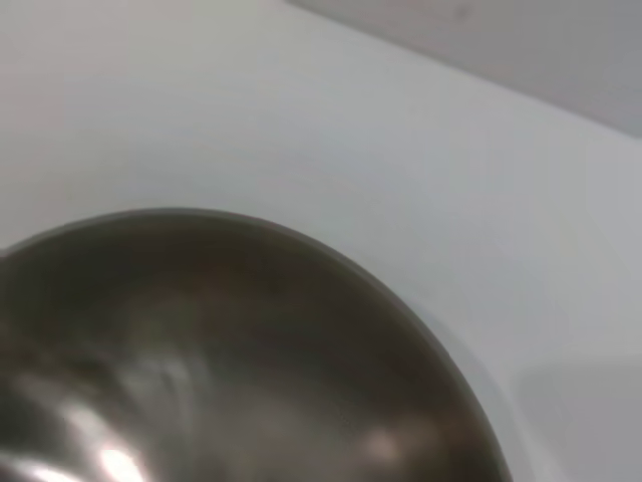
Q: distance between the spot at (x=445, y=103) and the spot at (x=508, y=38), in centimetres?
4.7cm
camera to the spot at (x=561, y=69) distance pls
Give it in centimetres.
33.7cm
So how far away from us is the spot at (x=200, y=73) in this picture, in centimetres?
34.4cm
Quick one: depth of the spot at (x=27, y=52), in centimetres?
34.0cm
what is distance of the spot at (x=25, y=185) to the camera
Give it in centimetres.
30.5cm
